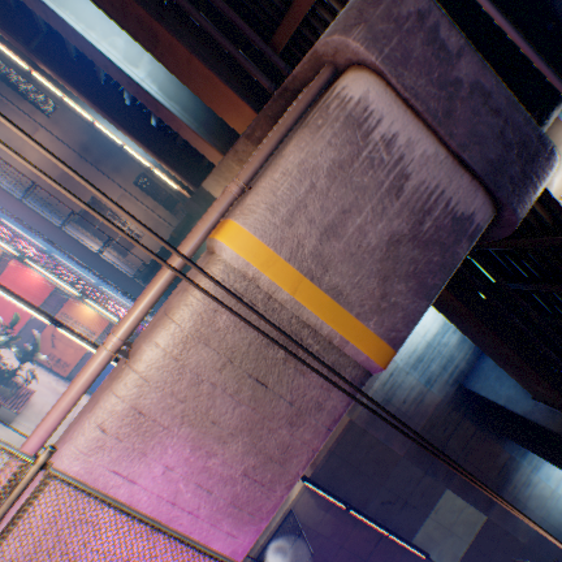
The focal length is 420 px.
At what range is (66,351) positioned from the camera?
2488cm

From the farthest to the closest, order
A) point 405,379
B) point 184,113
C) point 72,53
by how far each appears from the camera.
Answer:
point 72,53 → point 405,379 → point 184,113

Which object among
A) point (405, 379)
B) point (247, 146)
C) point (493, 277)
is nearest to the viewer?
point (247, 146)

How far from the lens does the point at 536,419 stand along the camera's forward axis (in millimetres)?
14744

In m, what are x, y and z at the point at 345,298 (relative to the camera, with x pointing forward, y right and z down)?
(5.92, 0.92, 0.25)

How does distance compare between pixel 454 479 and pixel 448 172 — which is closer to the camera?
pixel 448 172

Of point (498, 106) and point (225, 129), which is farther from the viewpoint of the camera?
point (225, 129)

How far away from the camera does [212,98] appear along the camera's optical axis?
34.0ft

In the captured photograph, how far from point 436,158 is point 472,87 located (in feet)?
3.76

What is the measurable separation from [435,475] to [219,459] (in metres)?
16.2

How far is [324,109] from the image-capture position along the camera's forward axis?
5.68 metres

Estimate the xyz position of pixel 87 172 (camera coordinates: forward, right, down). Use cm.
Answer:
(4290, -1982, -1116)

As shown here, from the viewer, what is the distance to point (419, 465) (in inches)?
720

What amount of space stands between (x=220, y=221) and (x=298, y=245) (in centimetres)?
116

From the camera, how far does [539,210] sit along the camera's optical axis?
8748 millimetres

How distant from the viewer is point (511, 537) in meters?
20.3

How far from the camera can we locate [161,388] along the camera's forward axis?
17.8 feet

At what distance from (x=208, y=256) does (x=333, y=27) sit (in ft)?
11.9

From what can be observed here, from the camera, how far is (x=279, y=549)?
16.8 meters

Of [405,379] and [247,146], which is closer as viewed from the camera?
[247,146]

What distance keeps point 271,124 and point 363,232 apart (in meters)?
3.26

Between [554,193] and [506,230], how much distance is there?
5.91 ft

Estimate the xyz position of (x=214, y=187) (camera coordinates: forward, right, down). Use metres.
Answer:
(16.06, -2.58, -3.59)
